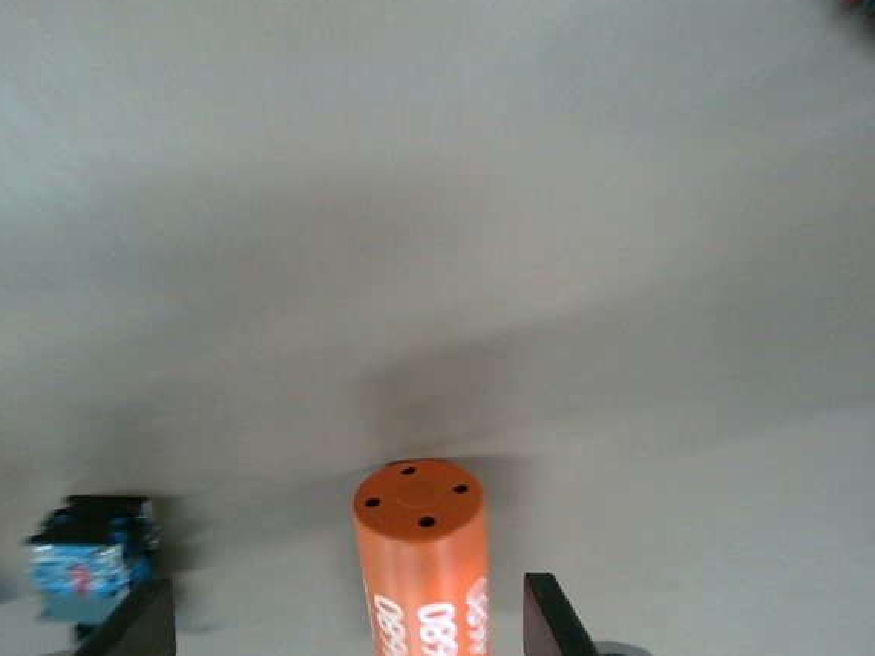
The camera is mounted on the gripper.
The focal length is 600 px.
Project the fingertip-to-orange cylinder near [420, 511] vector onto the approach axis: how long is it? About 3.7 cm.
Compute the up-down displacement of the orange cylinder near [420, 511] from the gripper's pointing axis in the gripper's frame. 1.0 cm up.
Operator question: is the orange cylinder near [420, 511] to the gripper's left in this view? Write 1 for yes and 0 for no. 0
